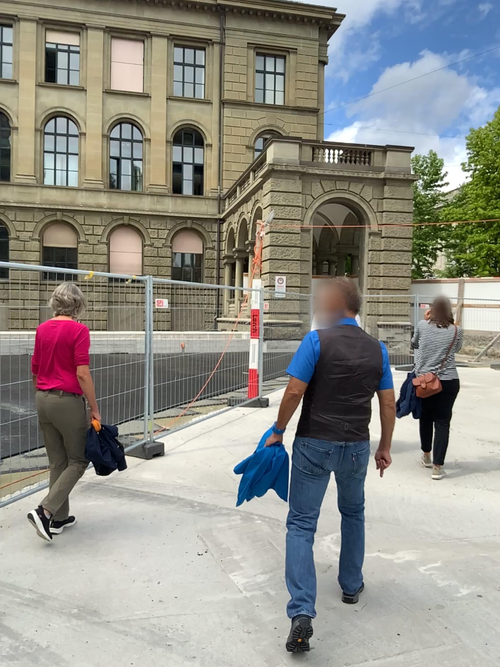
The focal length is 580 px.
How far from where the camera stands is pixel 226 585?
331 centimetres

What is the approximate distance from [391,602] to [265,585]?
0.71 metres

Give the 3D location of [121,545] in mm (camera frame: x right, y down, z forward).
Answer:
(-858, 1420, 3884)

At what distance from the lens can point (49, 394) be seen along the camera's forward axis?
4027 millimetres

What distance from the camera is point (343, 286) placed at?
116 inches

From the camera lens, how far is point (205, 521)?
14.0 feet

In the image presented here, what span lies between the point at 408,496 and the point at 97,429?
2.56 metres

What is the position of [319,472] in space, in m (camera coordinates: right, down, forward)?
(0.34, 0.68, 2.81)

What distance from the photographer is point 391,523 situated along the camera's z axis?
4190mm

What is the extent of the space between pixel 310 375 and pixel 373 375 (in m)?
0.31

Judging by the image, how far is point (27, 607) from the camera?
3.12 m

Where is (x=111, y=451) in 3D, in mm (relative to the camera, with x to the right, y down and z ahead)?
(-967, 819, 4033)

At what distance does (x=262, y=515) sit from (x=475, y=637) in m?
1.89

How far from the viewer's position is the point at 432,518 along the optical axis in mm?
4281

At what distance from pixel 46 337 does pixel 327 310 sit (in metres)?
2.10

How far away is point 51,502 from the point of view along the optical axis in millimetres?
3991

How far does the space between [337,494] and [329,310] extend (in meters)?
0.95

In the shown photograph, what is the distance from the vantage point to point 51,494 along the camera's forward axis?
4.00m
